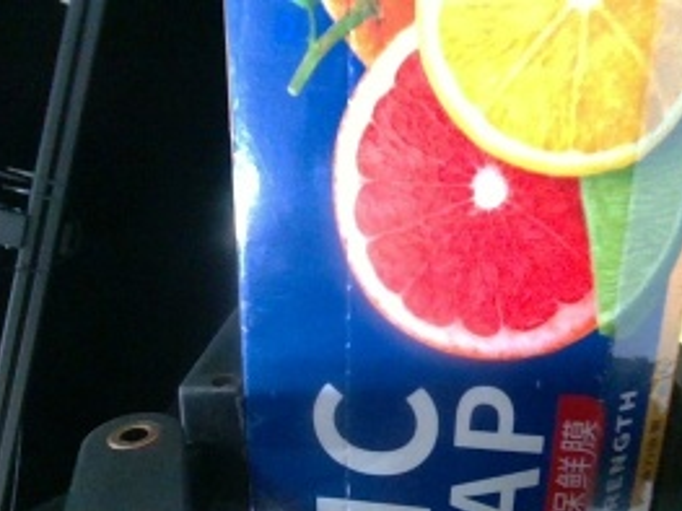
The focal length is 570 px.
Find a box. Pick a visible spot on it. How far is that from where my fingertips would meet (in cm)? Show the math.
Where the fingertips would meet: at (419, 343), depth ≈ 11.2 cm
Box: at (465, 198), depth ≈ 5.9 cm
Ahead = object depth - fingertip depth = 5.9 - 11.2 = -5.3 cm
Right of the fingertips ≈ 0.1 cm
Down from the fingertips ≈ -1.8 cm
Distance = sqrt(ahead^2 + right^2 + down^2) = sqrt((-5.3)^2 + 0.1^2 + (-1.8)^2) = 5.6 cm
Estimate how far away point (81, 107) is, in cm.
75.1
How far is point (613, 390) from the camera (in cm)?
6.4
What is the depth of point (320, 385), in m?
0.068
